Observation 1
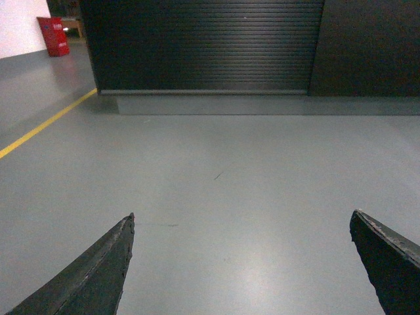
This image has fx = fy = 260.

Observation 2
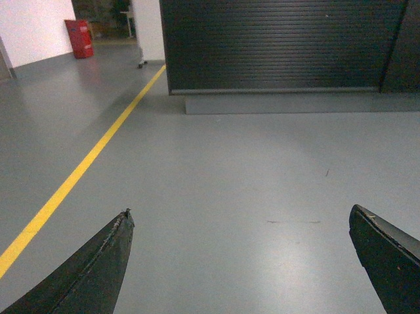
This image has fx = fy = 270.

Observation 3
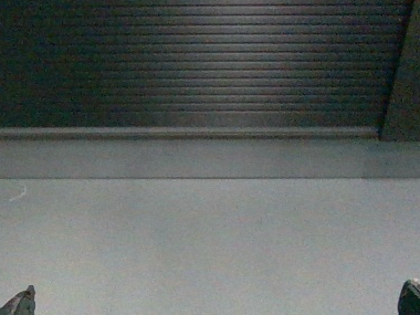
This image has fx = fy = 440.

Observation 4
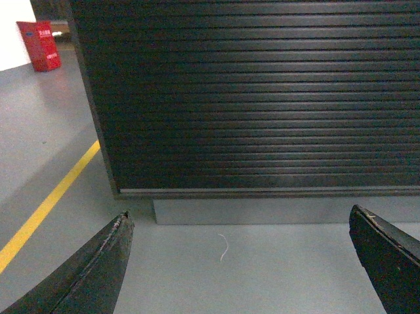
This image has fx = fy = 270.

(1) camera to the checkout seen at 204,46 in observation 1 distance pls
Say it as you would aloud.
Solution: One hundred fifty-seven centimetres.
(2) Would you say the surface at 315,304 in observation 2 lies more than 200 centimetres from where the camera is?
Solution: No.
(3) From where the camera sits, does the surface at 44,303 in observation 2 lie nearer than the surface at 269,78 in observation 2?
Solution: Yes.
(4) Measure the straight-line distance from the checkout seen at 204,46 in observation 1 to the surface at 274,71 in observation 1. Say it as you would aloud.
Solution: Forty-five centimetres.
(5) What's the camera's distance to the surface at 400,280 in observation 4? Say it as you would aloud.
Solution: Eight centimetres.
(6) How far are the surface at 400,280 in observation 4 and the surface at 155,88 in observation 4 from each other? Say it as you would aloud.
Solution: Sixty centimetres.
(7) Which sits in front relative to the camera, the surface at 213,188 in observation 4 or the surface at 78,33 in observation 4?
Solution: The surface at 78,33 in observation 4.
